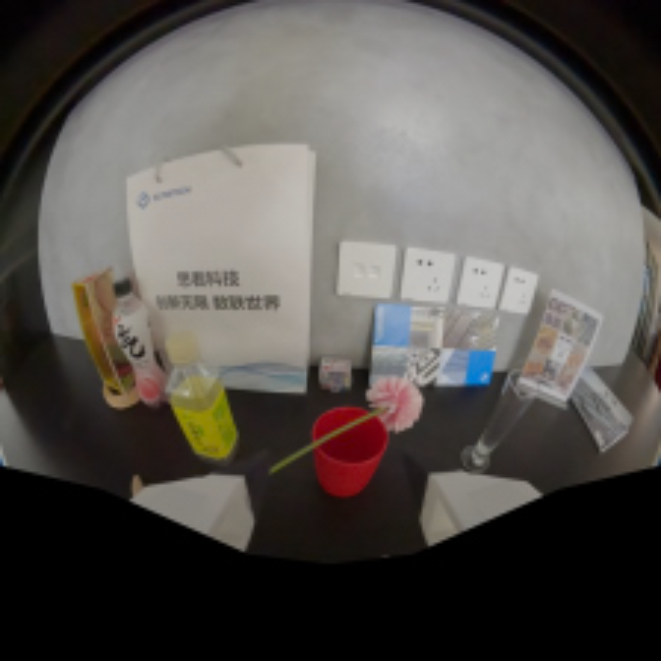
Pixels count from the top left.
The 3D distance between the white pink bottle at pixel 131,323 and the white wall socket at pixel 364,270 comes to 34.5 centimetres.
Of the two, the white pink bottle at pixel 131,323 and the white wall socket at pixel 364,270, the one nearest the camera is the white pink bottle.
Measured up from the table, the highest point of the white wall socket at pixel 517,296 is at 22.1 centimetres.
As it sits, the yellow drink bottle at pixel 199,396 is 17.0 centimetres tall.
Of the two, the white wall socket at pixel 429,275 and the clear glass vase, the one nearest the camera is the clear glass vase.
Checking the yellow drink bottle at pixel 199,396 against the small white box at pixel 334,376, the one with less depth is the yellow drink bottle.
